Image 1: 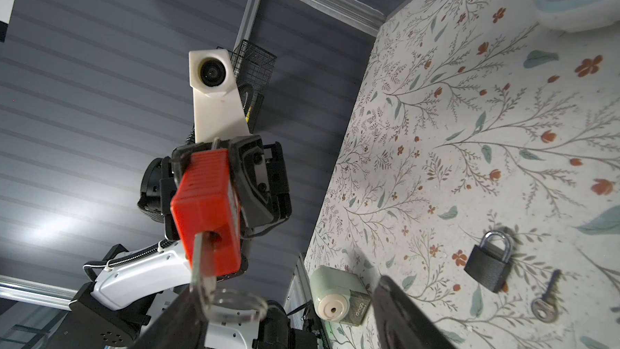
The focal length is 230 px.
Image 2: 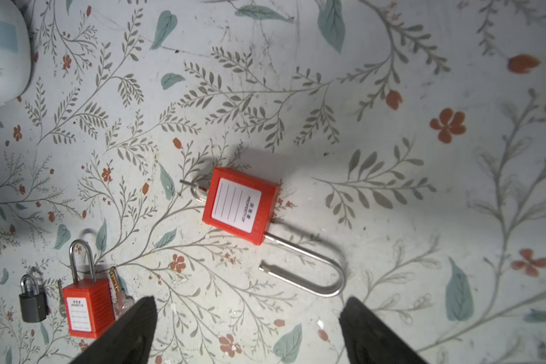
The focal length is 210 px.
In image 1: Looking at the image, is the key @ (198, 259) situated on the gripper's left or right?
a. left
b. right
a.

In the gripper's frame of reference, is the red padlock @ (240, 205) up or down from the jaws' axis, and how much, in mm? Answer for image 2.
Up: 13 mm.

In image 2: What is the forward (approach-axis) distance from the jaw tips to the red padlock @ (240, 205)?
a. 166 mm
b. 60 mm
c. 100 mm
b.

